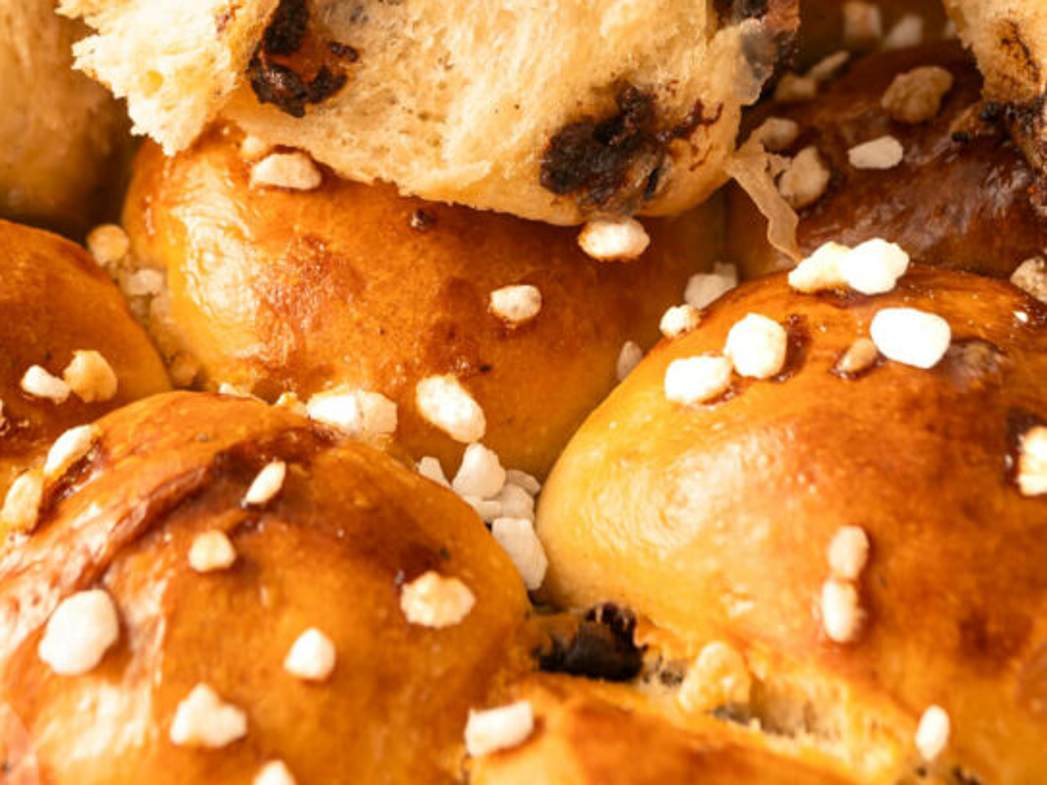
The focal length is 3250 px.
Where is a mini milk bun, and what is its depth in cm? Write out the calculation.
Position in the image: (402, 296)
Edges: (135, 247), (650, 342)
Size in the image = sqrt((650 - 135)**2 + (342 - 247)**2) = 524 px
Real size ~ 4.6 cm
Depth = focal length * real size / size in the image = 3250 * 4.6 / 524 = 28.5 cm
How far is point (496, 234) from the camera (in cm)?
28.9
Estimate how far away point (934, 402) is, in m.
0.266
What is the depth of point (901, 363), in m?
0.269
